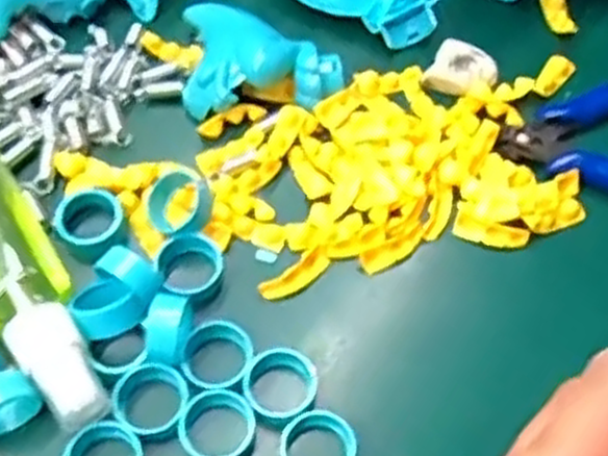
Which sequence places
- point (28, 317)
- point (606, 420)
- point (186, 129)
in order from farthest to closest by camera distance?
point (186, 129) → point (28, 317) → point (606, 420)

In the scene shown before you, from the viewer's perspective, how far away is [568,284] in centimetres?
33.4

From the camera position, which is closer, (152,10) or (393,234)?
(393,234)

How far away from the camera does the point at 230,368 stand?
1.006 feet

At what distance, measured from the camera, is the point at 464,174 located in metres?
0.335

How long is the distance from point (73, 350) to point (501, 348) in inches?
6.40

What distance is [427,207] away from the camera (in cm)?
33.5

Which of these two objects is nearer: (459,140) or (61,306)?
(61,306)

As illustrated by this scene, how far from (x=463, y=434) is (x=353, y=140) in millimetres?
127

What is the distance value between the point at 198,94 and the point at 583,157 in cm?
16.4

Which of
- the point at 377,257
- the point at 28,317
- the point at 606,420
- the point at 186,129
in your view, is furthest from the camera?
the point at 186,129

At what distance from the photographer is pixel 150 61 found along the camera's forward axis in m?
0.374

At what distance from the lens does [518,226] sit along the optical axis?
0.327 meters

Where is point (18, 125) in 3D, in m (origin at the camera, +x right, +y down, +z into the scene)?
(-0.118, -0.042, 0.348)

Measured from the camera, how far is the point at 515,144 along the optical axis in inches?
13.64

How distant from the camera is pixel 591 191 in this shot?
342mm

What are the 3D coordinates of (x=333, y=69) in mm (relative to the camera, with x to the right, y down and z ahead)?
(13, -68, 354)

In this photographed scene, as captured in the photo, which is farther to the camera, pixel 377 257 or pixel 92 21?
pixel 92 21

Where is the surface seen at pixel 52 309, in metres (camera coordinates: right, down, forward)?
(-0.089, 0.029, 0.294)

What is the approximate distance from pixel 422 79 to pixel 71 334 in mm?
187

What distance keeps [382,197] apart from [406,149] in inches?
0.94

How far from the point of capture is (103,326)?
296mm
